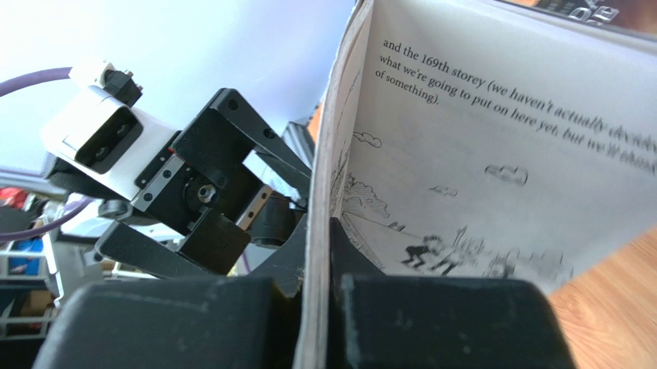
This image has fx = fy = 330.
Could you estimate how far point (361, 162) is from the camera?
~173 millimeters
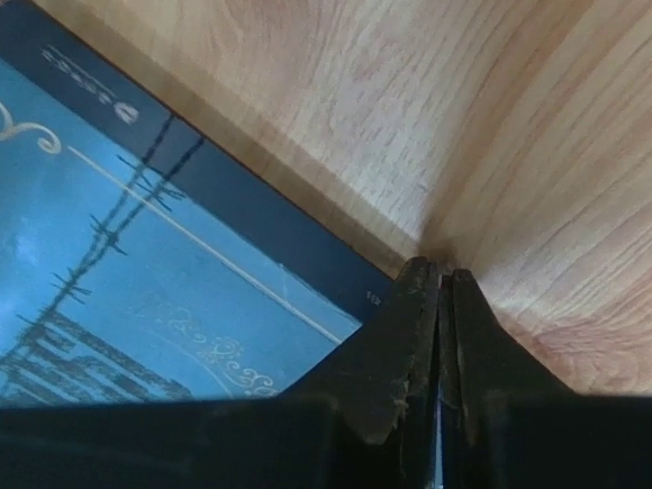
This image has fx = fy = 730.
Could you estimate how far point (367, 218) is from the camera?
~149 millimeters
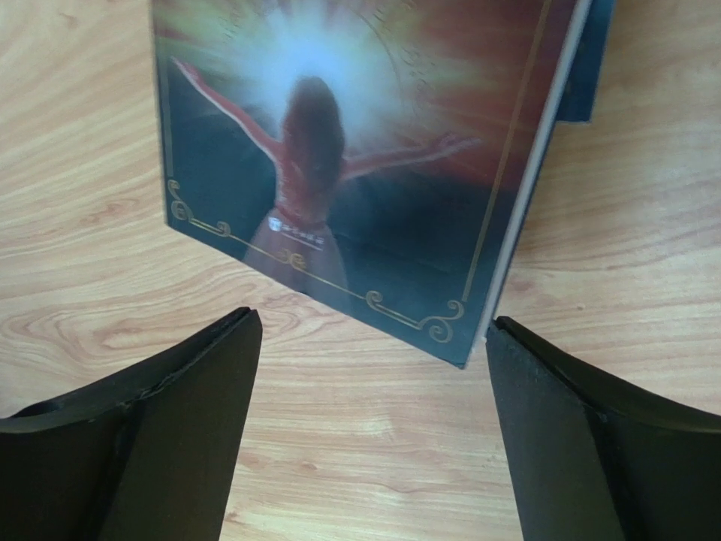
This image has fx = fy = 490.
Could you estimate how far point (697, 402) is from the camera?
~185 millimeters
